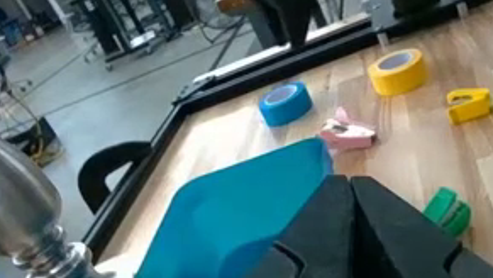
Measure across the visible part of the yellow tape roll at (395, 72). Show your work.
Real size ≈ 5.8 cm
Edge pixels: (371, 81), (424, 64)
Size in the image = √((424 − 371)² + (81 − 64)²) = 56 px
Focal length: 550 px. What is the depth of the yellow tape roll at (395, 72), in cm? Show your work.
Depth = focal length × real size ÷ size in the image = 550 × 5.8 ÷ 56 = 57.0 cm
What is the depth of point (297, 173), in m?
0.43
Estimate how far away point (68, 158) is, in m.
3.45
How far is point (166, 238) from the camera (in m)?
0.41
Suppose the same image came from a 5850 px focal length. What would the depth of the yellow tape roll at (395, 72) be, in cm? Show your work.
Depth = focal length × real size ÷ size in the image = 5850 × 5.8 ÷ 56 = 605.9 cm
